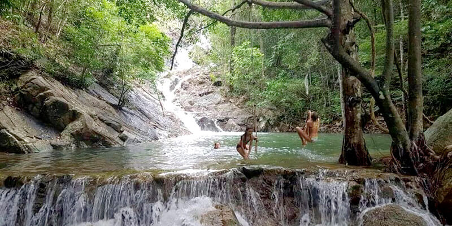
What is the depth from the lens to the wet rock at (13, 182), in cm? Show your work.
Edge pixels: (2, 182), (23, 181)
Actual size across the view ≈ 38.9 cm
Size in the image = √((23 − 2)² + (182 − 181)²) = 21 px
Focal length ≈ 260 px
Distance = focal length × actual size / size in the image = 260 × 38.9 / 21 = 481.6 cm
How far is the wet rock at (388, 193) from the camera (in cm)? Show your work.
Edge pixels: (380, 192), (394, 192)
Actual size across the view ≈ 25.8 cm
Size in the image = 394 − 380 = 14 px
Distance = focal length × actual size / size in the image = 260 × 25.8 / 14 = 479.1 cm
